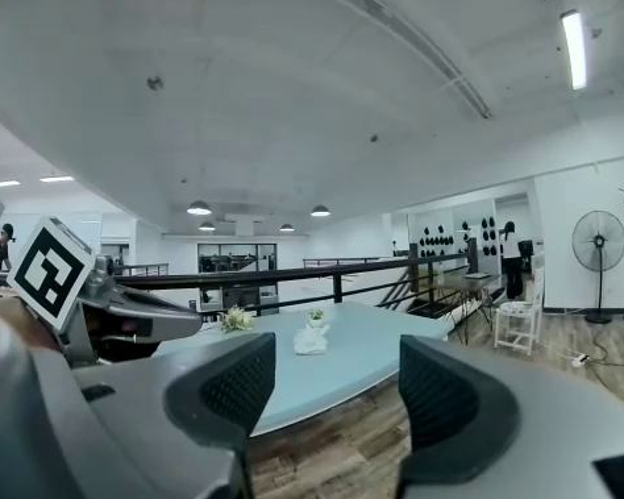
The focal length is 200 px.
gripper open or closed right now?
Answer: Open, nothing between the jaws
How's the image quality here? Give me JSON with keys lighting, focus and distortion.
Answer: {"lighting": "bright indoor, overhead lights", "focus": "slightly soft", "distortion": "strong wide-angle"}
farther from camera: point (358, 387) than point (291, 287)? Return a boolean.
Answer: false
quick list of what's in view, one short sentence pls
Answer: There's a pale blue table with a small white ornament and flowers, a dark railing, a standing fan, a white chair, a black-and-white marker and a person in the background.
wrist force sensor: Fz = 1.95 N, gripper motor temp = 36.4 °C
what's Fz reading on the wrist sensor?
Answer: The wrist force sensor reads Fz at 1.95 N.
